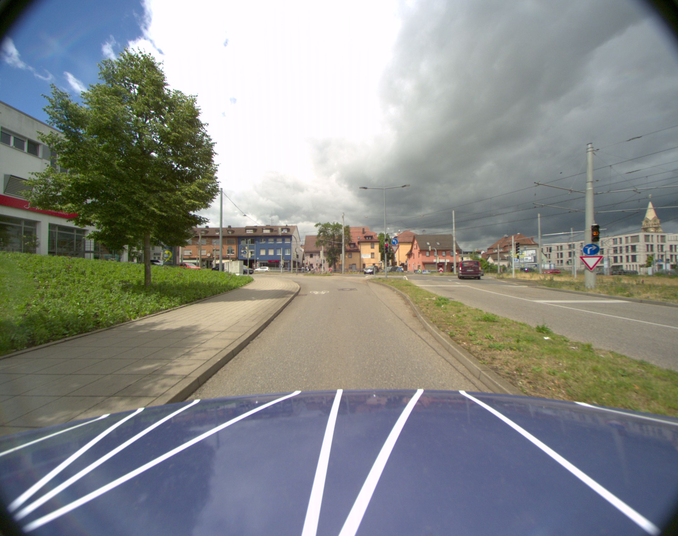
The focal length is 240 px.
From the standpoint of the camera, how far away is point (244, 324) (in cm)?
636

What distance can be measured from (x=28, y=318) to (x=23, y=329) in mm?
851

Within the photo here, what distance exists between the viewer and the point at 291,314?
8.17m

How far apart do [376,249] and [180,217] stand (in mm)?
55277

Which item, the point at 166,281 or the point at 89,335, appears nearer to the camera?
the point at 89,335

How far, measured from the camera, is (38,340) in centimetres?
419

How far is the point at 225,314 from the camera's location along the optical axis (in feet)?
24.6

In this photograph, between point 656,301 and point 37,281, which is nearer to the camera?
point 656,301

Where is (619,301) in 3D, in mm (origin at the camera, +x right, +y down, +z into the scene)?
(10823, 1207, 9217)

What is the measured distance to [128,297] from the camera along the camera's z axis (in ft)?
25.7

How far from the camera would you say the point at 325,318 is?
7.49 meters

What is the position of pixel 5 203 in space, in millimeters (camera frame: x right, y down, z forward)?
(-25631, -5156, 18244)

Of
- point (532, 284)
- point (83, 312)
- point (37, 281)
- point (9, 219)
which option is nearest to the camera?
point (83, 312)

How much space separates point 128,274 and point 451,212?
134ft

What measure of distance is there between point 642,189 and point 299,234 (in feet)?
212

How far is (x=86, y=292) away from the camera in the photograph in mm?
8265

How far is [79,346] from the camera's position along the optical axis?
455cm

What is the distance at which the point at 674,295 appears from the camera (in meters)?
10.7

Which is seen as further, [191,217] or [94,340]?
[191,217]

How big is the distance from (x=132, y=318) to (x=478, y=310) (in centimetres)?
1057

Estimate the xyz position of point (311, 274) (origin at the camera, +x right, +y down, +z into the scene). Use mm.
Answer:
(-3867, 586, 31876)

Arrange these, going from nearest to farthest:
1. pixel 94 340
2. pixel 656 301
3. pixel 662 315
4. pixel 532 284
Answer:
pixel 94 340 → pixel 662 315 → pixel 656 301 → pixel 532 284

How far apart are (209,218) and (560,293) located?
16875 mm
